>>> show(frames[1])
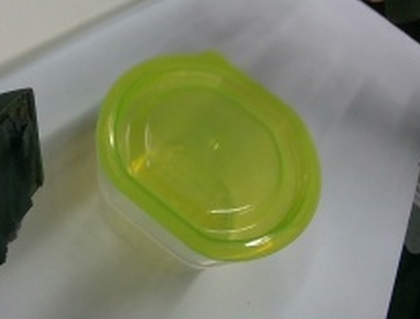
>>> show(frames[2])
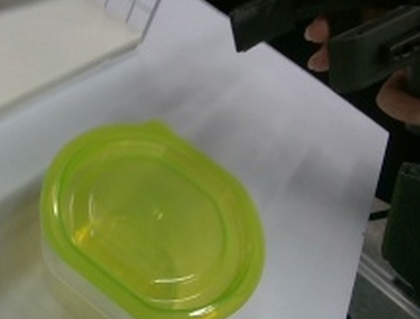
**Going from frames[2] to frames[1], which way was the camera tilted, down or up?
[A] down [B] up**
[A] down

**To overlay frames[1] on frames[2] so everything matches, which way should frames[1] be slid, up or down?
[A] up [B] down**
[B] down

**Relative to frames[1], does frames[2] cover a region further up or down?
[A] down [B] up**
[B] up

